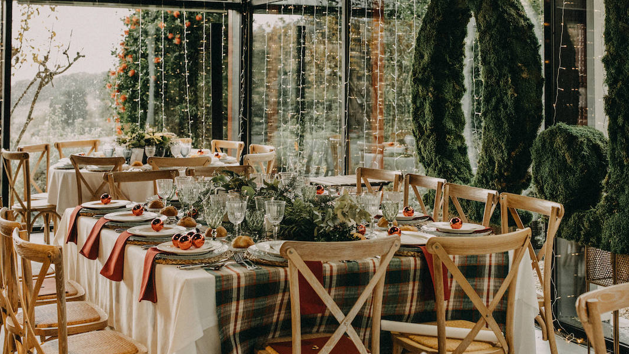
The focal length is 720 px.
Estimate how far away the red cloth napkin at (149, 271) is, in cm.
277.7
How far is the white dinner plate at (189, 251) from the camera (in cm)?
288.8
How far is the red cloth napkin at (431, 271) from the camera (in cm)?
301.2
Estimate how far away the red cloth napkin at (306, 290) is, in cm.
282.4
